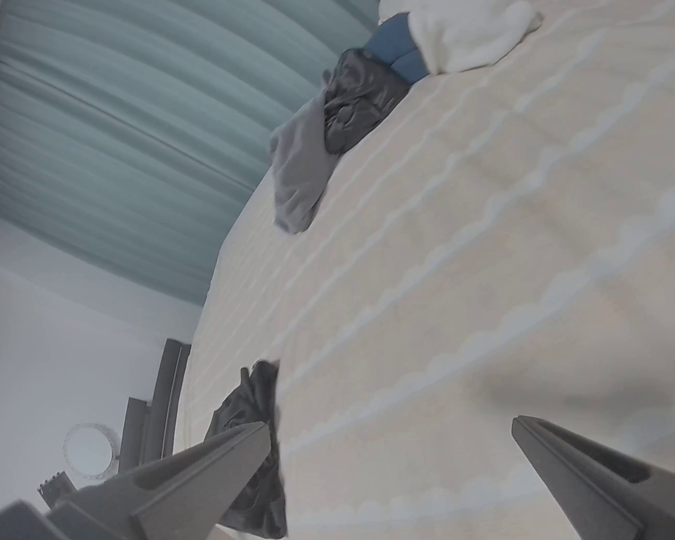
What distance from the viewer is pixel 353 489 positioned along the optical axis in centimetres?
16.3

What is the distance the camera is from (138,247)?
2.14 metres

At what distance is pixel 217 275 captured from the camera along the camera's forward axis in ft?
4.41

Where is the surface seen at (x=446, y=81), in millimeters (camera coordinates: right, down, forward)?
(128, -242, 282)

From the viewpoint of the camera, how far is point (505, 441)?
100 millimetres

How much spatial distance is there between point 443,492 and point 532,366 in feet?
0.28

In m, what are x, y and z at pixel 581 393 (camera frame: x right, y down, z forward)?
(0.107, 0.054, 0.080)

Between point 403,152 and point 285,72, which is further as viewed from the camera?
point 285,72

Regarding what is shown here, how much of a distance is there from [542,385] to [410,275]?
12.7 cm

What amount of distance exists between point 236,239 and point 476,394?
129.3 cm

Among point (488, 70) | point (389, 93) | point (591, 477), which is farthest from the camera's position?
point (389, 93)

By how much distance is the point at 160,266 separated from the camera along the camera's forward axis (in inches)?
91.37

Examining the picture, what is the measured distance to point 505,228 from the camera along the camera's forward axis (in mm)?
150

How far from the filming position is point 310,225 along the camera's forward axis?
44.4 centimetres

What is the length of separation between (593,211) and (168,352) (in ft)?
9.82

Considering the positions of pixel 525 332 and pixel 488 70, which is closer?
pixel 525 332

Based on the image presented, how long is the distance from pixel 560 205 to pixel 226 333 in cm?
72.5

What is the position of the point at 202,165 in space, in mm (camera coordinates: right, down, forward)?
(-905, -690, 1669)

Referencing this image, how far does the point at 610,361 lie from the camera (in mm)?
74

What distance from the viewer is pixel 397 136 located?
327 millimetres

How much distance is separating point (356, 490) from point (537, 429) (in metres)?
0.16

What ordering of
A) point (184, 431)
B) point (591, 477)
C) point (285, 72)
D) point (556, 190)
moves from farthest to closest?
point (285, 72)
point (184, 431)
point (556, 190)
point (591, 477)
